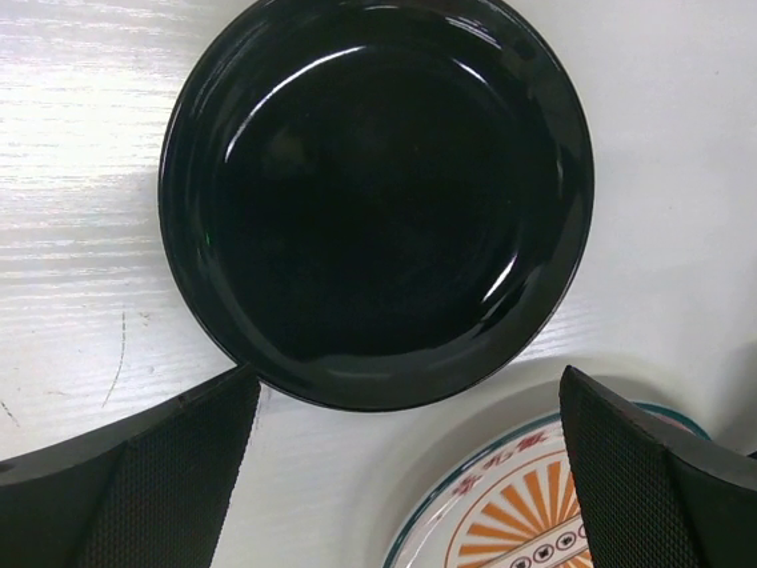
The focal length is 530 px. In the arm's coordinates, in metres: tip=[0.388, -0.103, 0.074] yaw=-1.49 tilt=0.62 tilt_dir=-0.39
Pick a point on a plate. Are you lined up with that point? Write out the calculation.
Plate: pixel (489, 555)
Spot straight below the gripper: (369, 319)
Offset right in the image ≈ 0.061 m
Offset up in the image ≈ -0.141 m
Image right, in the arm's axes = (cos(yaw), sin(yaw)) = (cos(-1.49), sin(-1.49)) = (0.081, -0.997)
Image up, in the arm's axes = (-sin(yaw), cos(yaw)) = (0.997, 0.081)
Move = offset right × image right + offset up × image up = 0.061 × (0.081, -0.997) + (-0.141) × (0.997, 0.081) = (-0.136, -0.072) m
Target = tip + move = (0.388, -0.103) + (-0.136, -0.072) = (0.252, -0.175) m
Length of the move = √((-0.136)² + (-0.072)²) = 0.154 m
Lined up (within 0.02 m)? 0.154 ≥ 0.02, so no
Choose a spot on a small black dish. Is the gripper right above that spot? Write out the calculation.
Small black dish: pixel (377, 159)
Spot straight below the gripper: (369, 319)
Offset right in the image ≈ 0.004 m
Offset up in the image ≈ 0.057 m
Image right, in the arm's axes = (cos(yaw), sin(yaw)) = (cos(-1.49), sin(-1.49)) = (0.081, -0.997)
Image up, in the arm's axes = (-sin(yaw), cos(yaw)) = (0.997, 0.081)
Move = offset right × image right + offset up × image up = 0.004 × (0.081, -0.997) + 0.057 × (0.997, 0.081) = (0.057, 0.001) m
Target = tip + move = (0.388, -0.103) + (0.057, 0.001) = (0.445, -0.102) m
Length of the move = √(0.057² + 0.001²) = 0.057 m
Lined up (within 0.02 m)? 0.057 ≥ 0.02, so no
